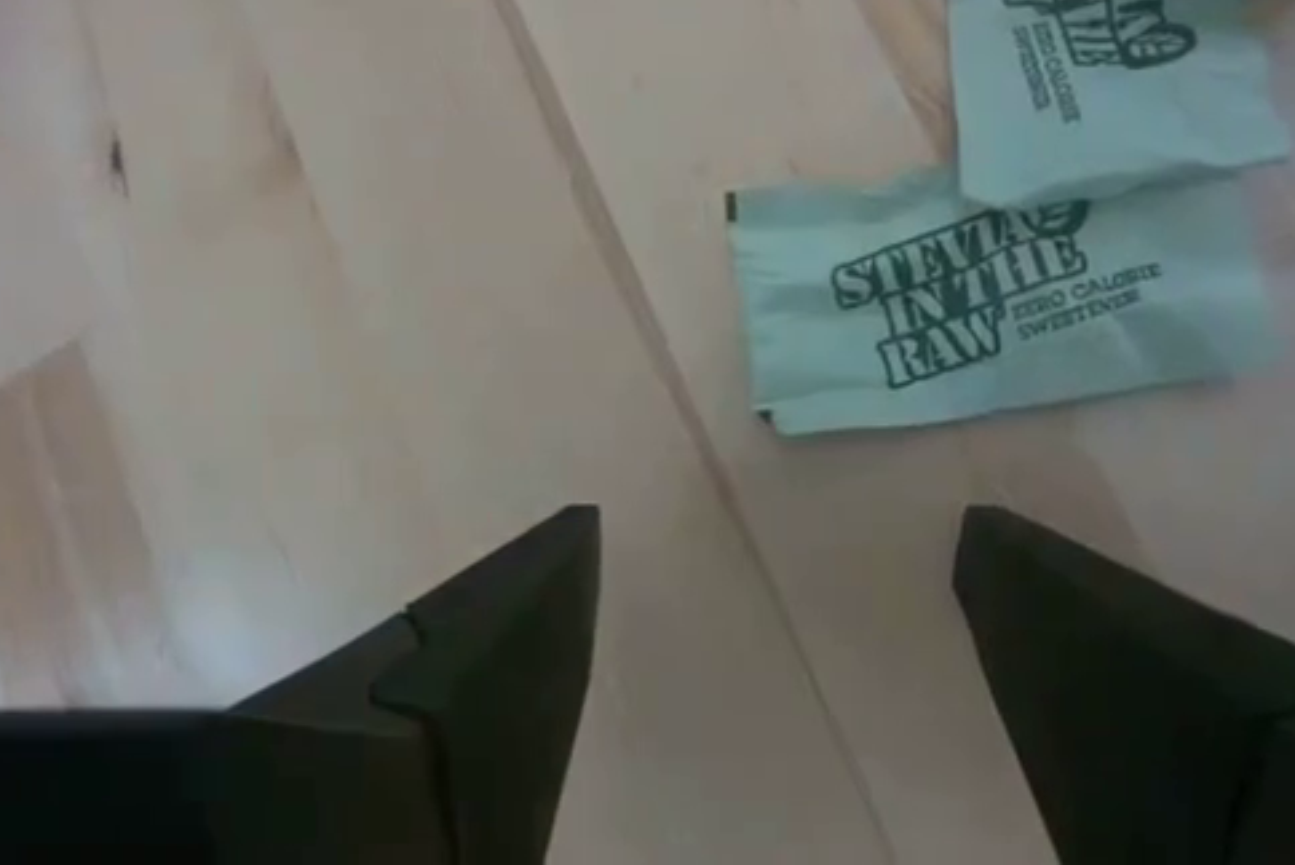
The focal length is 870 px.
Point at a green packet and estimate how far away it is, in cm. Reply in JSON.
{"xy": [943, 311], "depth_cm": 10.6}
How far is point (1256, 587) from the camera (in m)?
0.096
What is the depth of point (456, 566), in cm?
12.0
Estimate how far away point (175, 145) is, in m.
0.139
